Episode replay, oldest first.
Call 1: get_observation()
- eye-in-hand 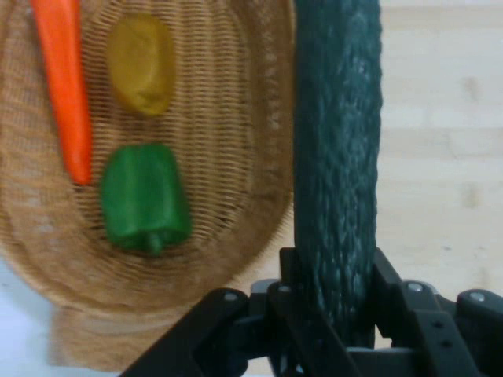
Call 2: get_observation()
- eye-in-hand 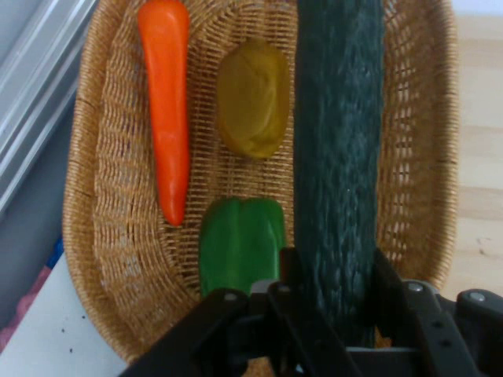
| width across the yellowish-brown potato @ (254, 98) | 0.054 meters |
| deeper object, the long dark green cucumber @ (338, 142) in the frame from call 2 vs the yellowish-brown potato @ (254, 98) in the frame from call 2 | The yellowish-brown potato |
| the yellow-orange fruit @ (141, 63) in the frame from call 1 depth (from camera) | 0.395 meters |
